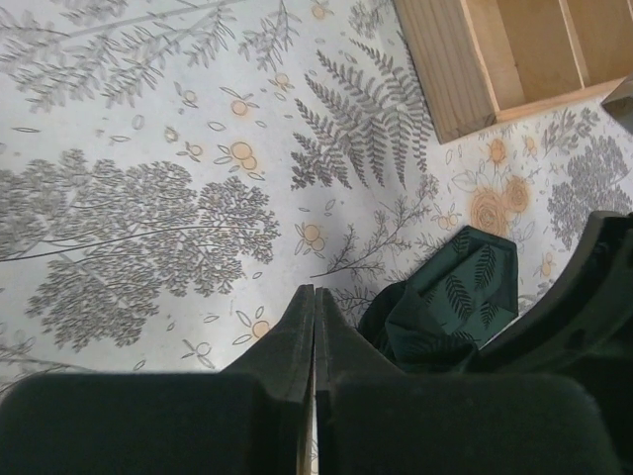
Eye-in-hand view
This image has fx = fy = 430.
Comparing pixel (400,405) and pixel (292,326), the smaller distance from the camera belongs to pixel (400,405).
For pixel (182,222) versus pixel (23,376), the deeper object is pixel (182,222).
The range from the camera to pixel (315,132) is 10 in.
The z-distance from the camera to pixel (271,333) is 4 in.
From the viewpoint of this photo, pixel (94,117) is 8 in away.
